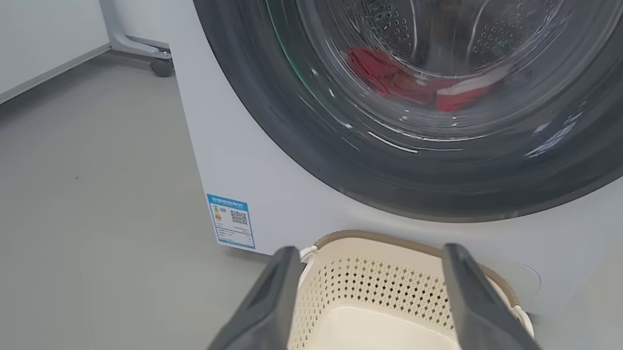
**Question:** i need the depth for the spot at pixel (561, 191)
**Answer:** roughly 35.3 centimetres

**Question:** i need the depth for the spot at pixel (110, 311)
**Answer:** roughly 56.6 centimetres

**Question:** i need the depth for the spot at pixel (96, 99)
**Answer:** roughly 108.7 centimetres

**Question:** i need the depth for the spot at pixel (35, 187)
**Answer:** roughly 79.0 centimetres

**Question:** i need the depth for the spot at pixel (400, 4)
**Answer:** roughly 40.7 centimetres

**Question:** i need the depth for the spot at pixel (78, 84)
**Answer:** roughly 115.7 centimetres

